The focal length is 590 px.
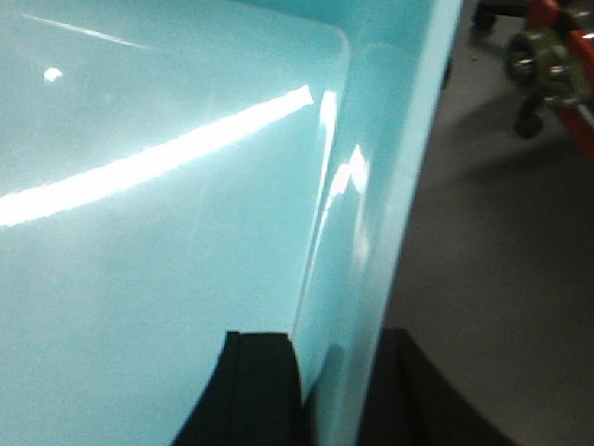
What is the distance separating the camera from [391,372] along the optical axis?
0.094 m

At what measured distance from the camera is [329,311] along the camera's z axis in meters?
0.134

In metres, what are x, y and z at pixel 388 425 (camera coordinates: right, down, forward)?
(0.013, 0.029, 0.085)

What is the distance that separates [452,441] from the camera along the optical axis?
2.97 inches

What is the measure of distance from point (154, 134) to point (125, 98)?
0.054 feet

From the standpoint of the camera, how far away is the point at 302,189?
214 mm

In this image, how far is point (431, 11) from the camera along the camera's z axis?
117 millimetres

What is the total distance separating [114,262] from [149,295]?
1.6 centimetres

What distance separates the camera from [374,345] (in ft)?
0.312

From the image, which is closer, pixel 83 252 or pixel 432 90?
pixel 432 90

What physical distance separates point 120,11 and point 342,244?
12.8cm

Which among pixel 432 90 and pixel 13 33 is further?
pixel 13 33

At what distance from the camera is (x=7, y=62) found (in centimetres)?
20.9

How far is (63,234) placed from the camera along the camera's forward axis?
0.201 m

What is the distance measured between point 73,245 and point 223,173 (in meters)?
0.056

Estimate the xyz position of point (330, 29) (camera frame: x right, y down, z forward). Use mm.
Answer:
(13, -74, 224)

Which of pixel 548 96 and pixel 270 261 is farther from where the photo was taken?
pixel 548 96
